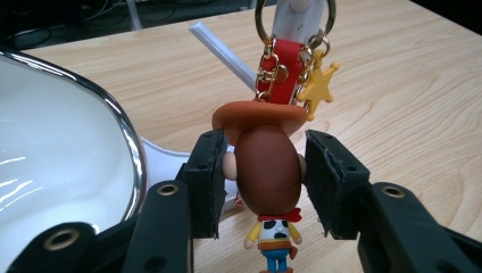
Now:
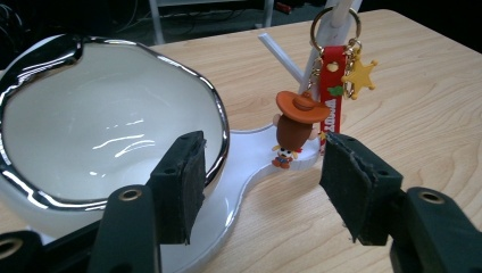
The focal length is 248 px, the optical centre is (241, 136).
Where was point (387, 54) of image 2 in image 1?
[379, 41]
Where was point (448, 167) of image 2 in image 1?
[456, 189]
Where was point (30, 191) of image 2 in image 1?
out of view
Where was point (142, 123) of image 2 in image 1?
[32, 159]
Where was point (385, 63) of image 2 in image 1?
[377, 52]
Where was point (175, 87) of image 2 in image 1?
[72, 107]
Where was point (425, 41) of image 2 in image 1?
[422, 24]
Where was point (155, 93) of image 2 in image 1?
[45, 117]
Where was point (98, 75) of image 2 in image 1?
out of view
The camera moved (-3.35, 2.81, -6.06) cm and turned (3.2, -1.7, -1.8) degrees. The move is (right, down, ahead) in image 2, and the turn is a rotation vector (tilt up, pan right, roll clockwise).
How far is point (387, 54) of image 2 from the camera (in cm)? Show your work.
In image 1: (379, 41)
Lens distortion: small
Corrected for the turn = (379, 41) rotated by (-3.2, 1.7, 1.8) degrees = (389, 60)
Shift in y = 60 - 54 = 6 px, too small to triangulate
Estimated depth ≈ 40.6 cm
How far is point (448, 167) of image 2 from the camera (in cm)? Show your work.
In image 1: (456, 189)
Lens distortion: small
Corrected for the turn = (456, 189) rotated by (-3.2, 1.7, 1.8) degrees = (470, 212)
Shift in y = 212 - 167 = 45 px
Pixels from centre = 212 - 136 = 76 px
Depth = (focal length * move down - pixels from centre * move ahead) / shift = (248 * 2.81 - 76 * (-6.06)) / 45 = (696.88 - (-460.56)) / 45 = 1157.44 / 45 = 25.7 cm
